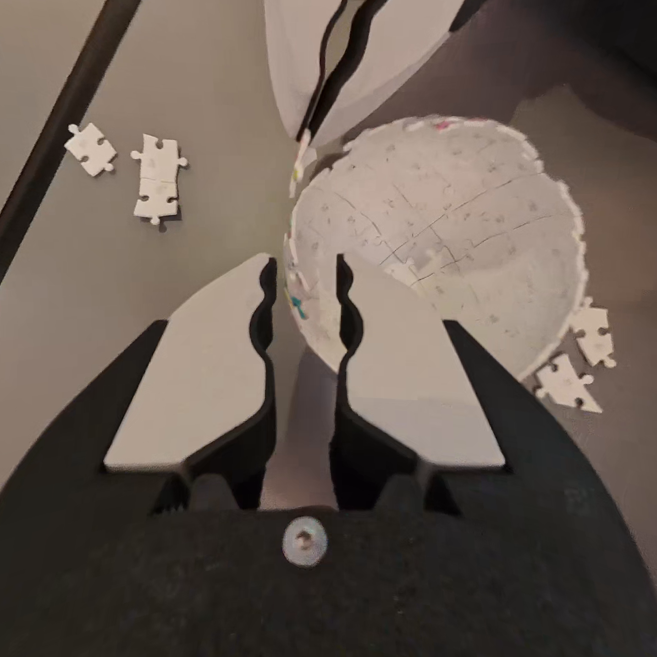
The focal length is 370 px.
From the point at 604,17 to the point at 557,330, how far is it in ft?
0.824

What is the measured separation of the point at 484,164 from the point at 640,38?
0.185m

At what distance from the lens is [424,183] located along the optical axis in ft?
0.596

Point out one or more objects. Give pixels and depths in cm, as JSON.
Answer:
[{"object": "half-built ball", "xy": [437, 235], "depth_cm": 20.9}, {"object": "grey tabletop", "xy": [70, 263], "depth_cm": 23.7}]

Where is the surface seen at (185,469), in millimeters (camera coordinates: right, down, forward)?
(-24, 23, 64)

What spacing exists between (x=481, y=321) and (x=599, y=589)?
0.147 meters

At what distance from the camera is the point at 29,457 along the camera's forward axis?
0.064 m

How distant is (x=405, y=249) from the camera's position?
22.2 centimetres

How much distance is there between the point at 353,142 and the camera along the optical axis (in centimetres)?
15.5

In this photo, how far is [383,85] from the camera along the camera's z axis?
0.113 metres

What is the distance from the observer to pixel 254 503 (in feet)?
0.808

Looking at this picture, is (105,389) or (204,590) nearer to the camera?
(204,590)

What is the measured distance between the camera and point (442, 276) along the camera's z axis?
0.218m

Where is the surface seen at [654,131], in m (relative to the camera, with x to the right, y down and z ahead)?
(0.223, -0.138, 0.250)

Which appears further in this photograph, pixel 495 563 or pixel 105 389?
pixel 105 389

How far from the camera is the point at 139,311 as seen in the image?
240mm

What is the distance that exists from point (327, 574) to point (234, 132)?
0.261 metres
